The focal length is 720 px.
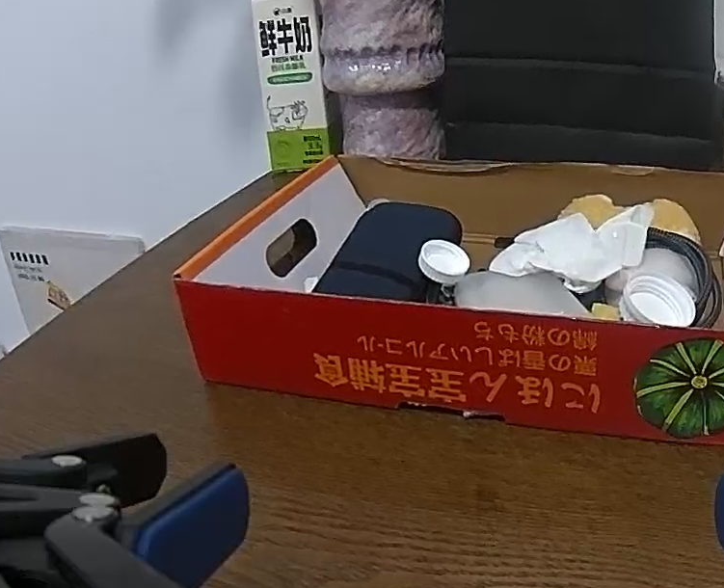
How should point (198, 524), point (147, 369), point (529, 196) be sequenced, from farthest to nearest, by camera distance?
point (529, 196), point (147, 369), point (198, 524)

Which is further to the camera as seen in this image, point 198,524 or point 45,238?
point 45,238

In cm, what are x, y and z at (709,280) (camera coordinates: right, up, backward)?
(20.1, 0.8, -38.2)

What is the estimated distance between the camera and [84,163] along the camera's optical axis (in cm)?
111.4

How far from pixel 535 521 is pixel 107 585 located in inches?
10.27

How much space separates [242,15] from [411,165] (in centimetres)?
43.9

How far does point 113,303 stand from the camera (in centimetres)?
56.5

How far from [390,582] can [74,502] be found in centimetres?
20.6

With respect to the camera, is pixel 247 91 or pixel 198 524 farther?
pixel 247 91

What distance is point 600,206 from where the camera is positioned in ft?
1.557

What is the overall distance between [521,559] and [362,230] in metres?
0.251

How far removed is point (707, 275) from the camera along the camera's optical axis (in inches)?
15.13

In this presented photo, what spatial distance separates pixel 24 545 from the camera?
3.67 inches

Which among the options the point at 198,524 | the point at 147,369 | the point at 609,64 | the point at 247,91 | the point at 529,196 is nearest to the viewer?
the point at 198,524

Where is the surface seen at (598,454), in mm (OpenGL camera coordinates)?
(114, -80, -333)

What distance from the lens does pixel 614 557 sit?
27.3cm

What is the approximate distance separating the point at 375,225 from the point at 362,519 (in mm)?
209

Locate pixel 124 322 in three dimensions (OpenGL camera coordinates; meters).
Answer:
(-0.183, -0.021, -0.531)

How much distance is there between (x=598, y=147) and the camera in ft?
2.048

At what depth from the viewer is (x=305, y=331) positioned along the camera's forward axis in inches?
15.04

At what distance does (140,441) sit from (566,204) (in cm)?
41.4

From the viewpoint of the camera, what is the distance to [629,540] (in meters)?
0.281
